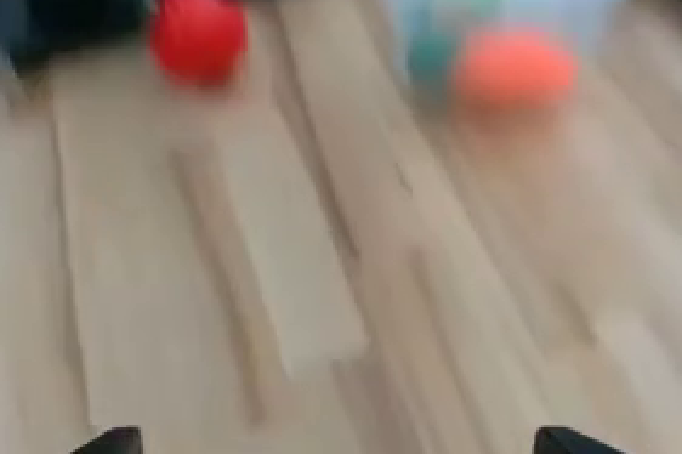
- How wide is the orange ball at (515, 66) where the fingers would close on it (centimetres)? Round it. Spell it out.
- Four centimetres.
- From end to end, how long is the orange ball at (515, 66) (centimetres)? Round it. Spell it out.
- Six centimetres.
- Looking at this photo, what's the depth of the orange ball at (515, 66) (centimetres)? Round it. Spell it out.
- Forty-one centimetres.
